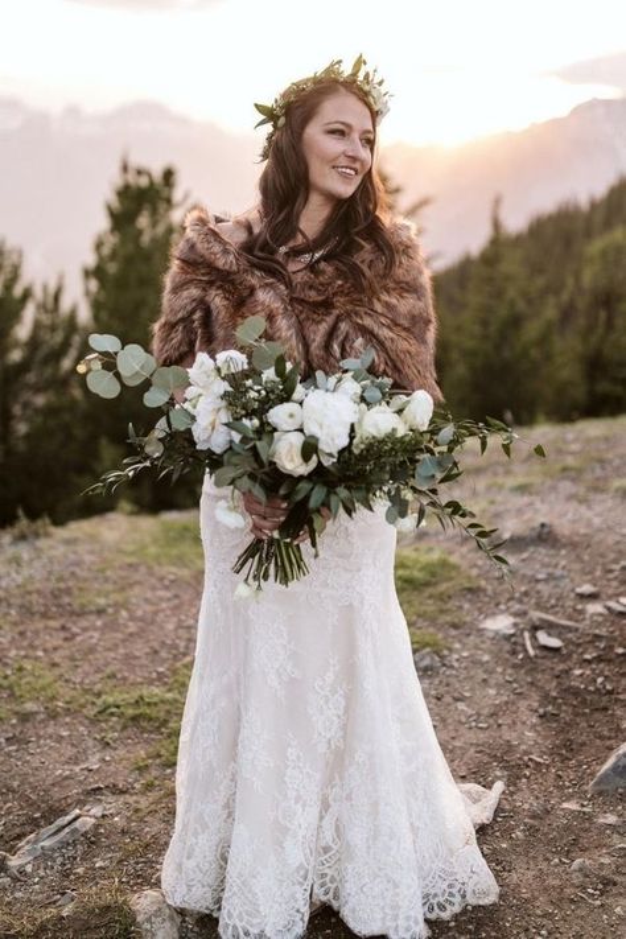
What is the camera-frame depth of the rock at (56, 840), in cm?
365.0
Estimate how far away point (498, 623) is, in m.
5.352
